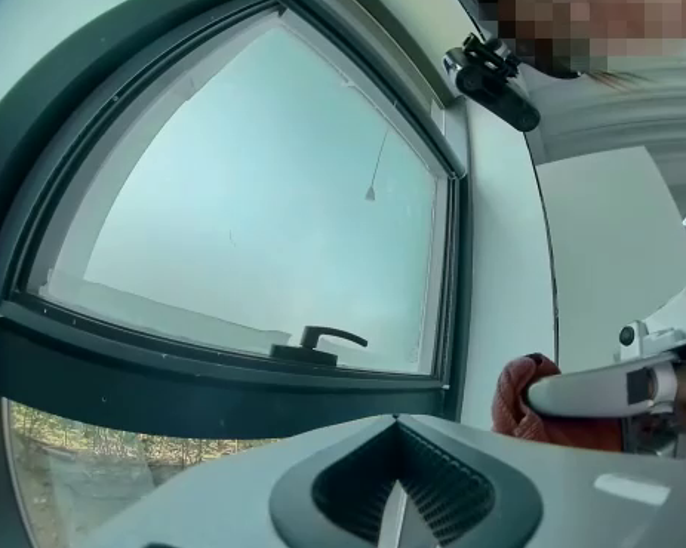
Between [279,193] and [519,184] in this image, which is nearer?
[279,193]

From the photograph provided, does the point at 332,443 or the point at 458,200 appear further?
the point at 458,200

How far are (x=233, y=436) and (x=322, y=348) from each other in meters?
0.21

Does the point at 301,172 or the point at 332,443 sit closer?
the point at 332,443

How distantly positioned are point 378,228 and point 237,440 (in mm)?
511

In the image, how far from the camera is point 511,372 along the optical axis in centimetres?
10.2

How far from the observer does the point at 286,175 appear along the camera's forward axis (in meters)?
0.42

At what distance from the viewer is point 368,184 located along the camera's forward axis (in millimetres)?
557

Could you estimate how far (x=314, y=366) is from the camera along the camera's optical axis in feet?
1.08

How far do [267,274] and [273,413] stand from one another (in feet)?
0.69

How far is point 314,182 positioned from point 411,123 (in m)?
0.42

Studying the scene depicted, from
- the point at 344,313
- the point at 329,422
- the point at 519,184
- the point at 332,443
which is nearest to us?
the point at 332,443

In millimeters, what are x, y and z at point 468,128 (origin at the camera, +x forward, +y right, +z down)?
(906, 569, -737)

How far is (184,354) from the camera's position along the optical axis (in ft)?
0.73

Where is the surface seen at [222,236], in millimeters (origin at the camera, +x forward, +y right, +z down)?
(335, -182, -60)

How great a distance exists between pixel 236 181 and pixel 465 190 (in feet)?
2.48

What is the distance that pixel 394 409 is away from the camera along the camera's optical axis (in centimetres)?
40.6

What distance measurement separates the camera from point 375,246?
1.784 ft

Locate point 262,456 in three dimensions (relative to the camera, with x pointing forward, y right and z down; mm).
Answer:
(66, -33, 65)

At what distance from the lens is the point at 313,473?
2.20 inches

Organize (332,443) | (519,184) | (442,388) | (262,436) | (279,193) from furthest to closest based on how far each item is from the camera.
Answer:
1. (519,184)
2. (442,388)
3. (279,193)
4. (262,436)
5. (332,443)

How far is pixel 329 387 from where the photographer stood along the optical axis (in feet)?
1.02

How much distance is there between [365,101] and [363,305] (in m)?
0.60
